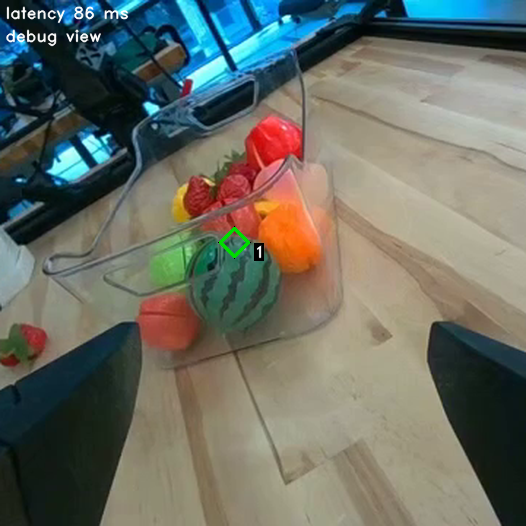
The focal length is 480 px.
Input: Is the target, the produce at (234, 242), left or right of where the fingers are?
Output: Left
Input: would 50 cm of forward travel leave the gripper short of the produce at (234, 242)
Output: No
